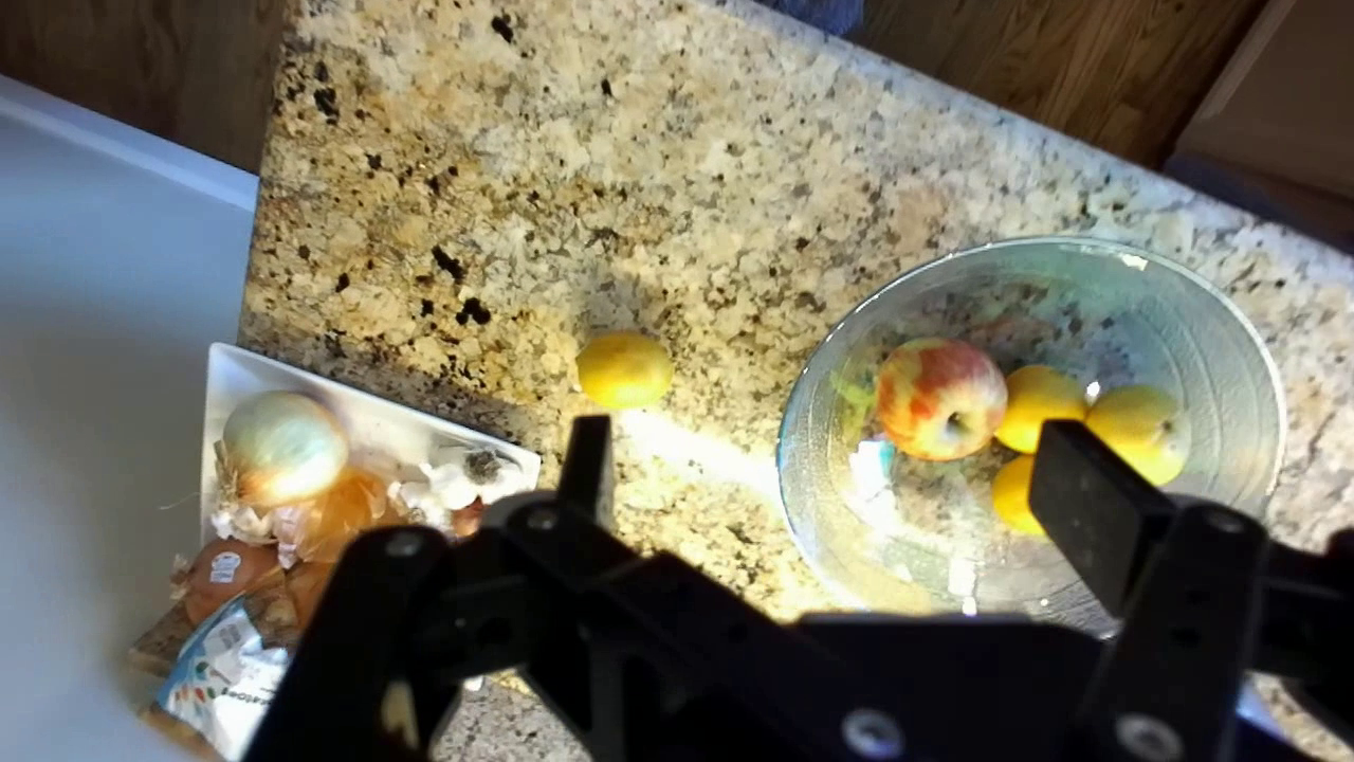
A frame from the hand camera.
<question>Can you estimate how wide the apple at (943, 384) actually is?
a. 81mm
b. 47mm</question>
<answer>a</answer>
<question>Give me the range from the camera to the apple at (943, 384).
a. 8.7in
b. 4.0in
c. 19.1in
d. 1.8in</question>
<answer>c</answer>
